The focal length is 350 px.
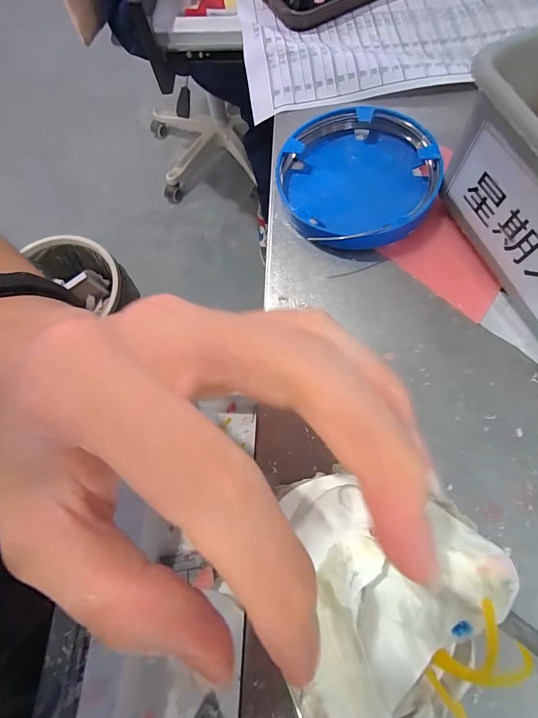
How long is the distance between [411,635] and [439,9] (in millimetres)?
336

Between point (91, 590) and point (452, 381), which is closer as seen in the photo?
point (91, 590)

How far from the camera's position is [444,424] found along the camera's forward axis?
14.4 cm

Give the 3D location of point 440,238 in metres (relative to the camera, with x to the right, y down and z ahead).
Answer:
(0.085, -0.061, 0.162)

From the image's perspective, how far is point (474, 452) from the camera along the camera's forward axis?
14.1 cm

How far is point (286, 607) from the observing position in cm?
6.5

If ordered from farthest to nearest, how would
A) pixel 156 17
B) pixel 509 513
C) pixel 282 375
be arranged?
pixel 156 17, pixel 509 513, pixel 282 375

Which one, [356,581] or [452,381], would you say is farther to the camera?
[452,381]

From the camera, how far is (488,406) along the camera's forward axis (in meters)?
0.144

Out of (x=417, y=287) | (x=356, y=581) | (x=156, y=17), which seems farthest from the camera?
(x=156, y=17)

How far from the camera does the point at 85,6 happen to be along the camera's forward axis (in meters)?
0.684

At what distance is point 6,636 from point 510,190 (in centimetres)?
42.9

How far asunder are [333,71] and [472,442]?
21.3 centimetres

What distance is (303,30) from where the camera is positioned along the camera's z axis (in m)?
0.209

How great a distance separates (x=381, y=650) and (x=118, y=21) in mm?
1017

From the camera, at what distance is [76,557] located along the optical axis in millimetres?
95

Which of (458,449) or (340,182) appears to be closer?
(458,449)

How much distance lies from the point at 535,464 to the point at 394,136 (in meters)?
0.168

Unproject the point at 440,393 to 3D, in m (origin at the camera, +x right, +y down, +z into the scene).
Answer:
(0.073, 0.013, 0.147)

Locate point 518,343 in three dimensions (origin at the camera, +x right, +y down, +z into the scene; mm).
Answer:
(109, -8, 147)

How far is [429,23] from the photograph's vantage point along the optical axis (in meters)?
0.202

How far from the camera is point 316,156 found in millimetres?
179
